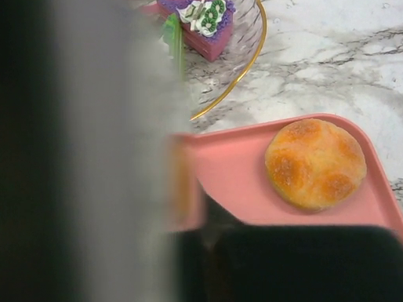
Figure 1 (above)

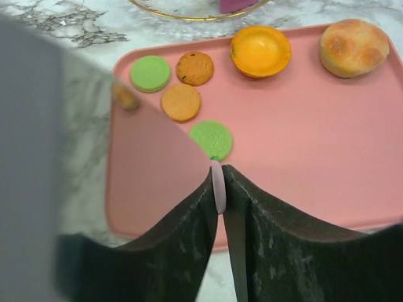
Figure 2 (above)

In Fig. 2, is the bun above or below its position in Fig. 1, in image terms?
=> above
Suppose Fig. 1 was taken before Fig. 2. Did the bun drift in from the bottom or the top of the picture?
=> the bottom
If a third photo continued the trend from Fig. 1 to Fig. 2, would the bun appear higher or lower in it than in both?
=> higher
